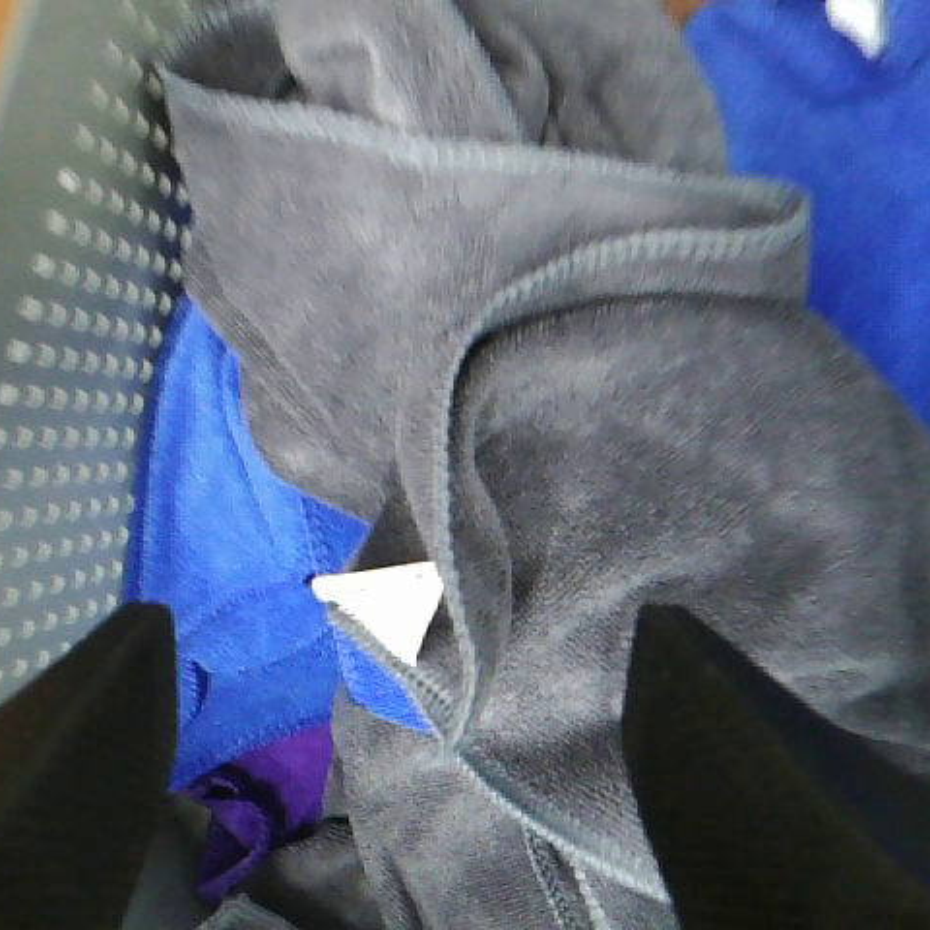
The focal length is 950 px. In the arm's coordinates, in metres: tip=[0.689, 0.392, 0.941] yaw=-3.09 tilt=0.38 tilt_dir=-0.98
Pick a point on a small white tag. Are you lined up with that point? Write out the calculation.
Small white tag: pixel (390, 607)
Going straight down, the gripper lands at: (451, 596)
Offset right in the image ≈ -0.015 m
Offset up in the image ≈ -0.009 m
Image right, in the arm's axes = (cos(yaw), sin(yaw)) = (cos(-3.09), sin(-3.09)) = (-0.999, -0.052)
Image up, in the arm's axes = (-sin(yaw), cos(yaw)) = (0.052, -0.999)
Move = offset right × image right + offset up × image up = -0.015 × (-0.999, -0.052) + (-0.009) × (0.052, -0.999) = (0.015, 0.010) m
New position = tip + move = (0.689, 0.392) + (0.015, 0.010) = (0.704, 0.402) m
Distance to move = √(0.015² + 0.010²) = 0.018 m
Lined up (within 0.02 m)? 0.018 < 0.02, so yes
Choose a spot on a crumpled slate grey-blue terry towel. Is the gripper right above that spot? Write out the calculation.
Crumpled slate grey-blue terry towel: pixel (659, 487)
Going straight down, the gripper lands at: (451, 596)
Offset right in the image ≈ 0.039 m
Offset up in the image ≈ 0.016 m
Image right, in the arm's axes = (cos(yaw), sin(yaw)) = (cos(-3.09), sin(-3.09)) = (-0.999, -0.052)
Image up, in the arm's axes = (-sin(yaw), cos(yaw)) = (0.052, -0.999)
Move = offset right × image right + offset up × image up = 0.039 × (-0.999, -0.052) + 0.016 × (0.052, -0.999) = (-0.038, -0.018) m
New position = tip + move = (0.689, 0.392) + (-0.038, -0.018) = (0.651, 0.374) m
Distance to move = √((-0.038)² + (-0.018)²) = 0.042 m
Lined up (within 0.02 m)? 0.042 ≥ 0.02, so no
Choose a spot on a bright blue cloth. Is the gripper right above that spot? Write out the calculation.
Bright blue cloth: pixel (223, 562)
Going straight down, the gripper lands at: (451, 596)
Offset right in the image ≈ -0.087 m
Offset up in the image ≈ -0.020 m, ignoring height (the point only appears above the landing spot because of the viewpoint)
Image right, in the arm's axes = (cos(yaw), sin(yaw)) = (cos(-3.09), sin(-3.09)) = (-0.999, -0.052)
Image up, in the arm's axes = (-sin(yaw), cos(yaw)) = (0.052, -0.999)
Move = offset right × image right + offset up × image up = -0.087 × (-0.999, -0.052) + (-0.020) × (0.052, -0.999) = (0.086, 0.025) m
New position = tip + move = (0.689, 0.392) + (0.086, 0.025) = (0.775, 0.417) m
Distance to move = √(0.086² + 0.025²) = 0.090 m
Lined up (within 0.02 m)? 0.090 ≥ 0.02, so no
